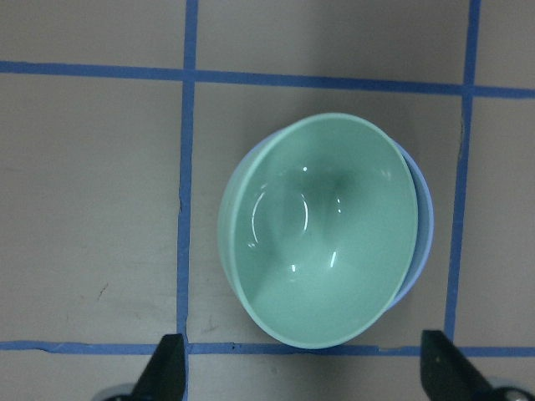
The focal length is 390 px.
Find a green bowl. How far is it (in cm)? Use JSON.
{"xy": [318, 221], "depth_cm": 33.4}
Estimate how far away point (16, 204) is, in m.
0.328
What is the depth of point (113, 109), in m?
0.325
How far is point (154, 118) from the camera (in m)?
0.327
